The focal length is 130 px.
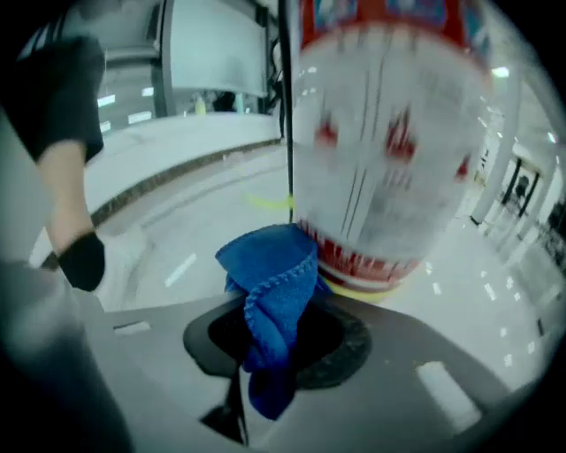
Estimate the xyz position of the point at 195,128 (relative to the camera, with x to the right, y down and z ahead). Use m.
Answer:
(-0.609, -0.665, 0.719)

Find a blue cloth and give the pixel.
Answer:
(270, 292)

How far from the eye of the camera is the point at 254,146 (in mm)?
1321

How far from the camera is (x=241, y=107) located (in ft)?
3.368

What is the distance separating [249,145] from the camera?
1.257m

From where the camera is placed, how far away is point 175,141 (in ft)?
2.071

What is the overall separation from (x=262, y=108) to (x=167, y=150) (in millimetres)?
1781

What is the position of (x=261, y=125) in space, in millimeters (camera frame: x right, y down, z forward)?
(-237, -1132, 1323)

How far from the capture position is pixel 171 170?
66.1 cm

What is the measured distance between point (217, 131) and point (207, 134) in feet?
0.358

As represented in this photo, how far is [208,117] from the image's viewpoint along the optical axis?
2.554ft

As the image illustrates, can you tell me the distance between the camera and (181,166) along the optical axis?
0.719 metres

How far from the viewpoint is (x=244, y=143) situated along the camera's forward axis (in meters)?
1.184

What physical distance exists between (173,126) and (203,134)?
0.236m
